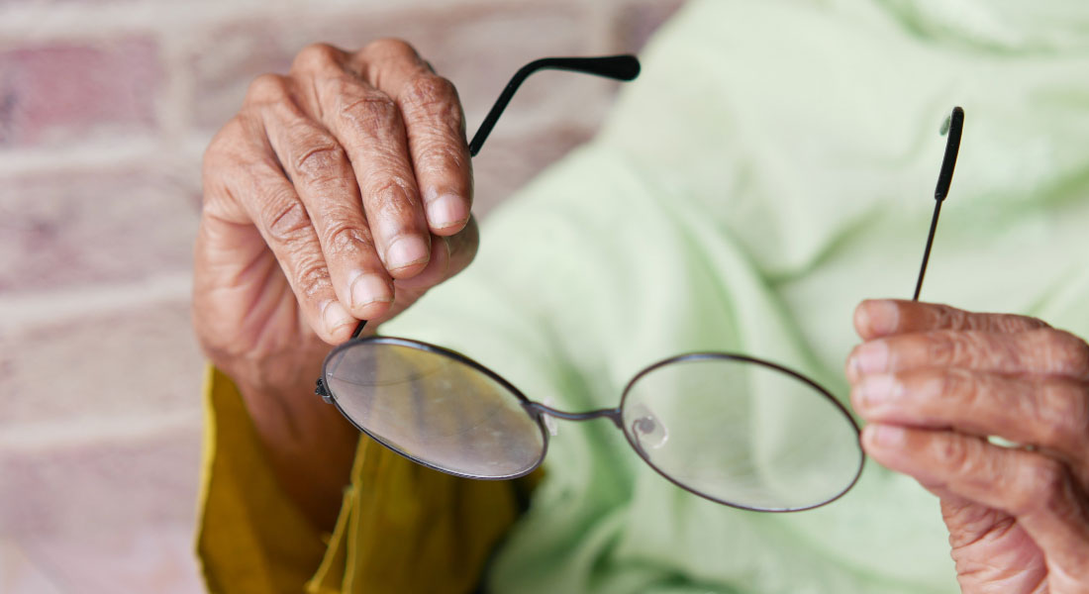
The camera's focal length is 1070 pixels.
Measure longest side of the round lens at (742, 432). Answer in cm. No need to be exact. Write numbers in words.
six centimetres
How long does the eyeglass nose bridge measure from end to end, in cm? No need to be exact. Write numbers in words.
two centimetres
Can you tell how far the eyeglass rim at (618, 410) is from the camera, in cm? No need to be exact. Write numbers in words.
twenty-three centimetres
